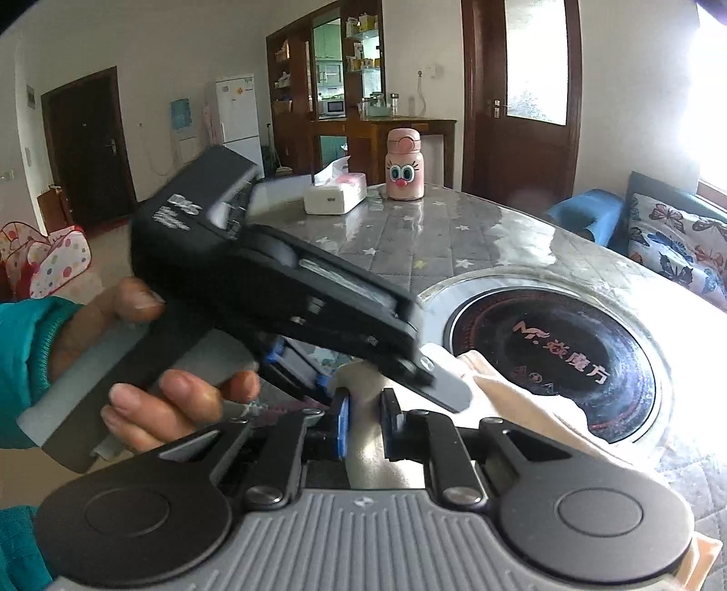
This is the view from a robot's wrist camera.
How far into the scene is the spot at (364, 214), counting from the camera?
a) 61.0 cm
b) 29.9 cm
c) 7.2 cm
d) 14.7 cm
a) 61.0 cm
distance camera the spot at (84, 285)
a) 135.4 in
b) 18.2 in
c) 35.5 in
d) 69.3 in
d) 69.3 in
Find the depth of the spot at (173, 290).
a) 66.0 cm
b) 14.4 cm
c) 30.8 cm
b) 14.4 cm
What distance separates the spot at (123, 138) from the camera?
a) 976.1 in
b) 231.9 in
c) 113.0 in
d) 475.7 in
c) 113.0 in
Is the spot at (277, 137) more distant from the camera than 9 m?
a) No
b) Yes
a) No
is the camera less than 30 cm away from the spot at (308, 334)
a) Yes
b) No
a) Yes
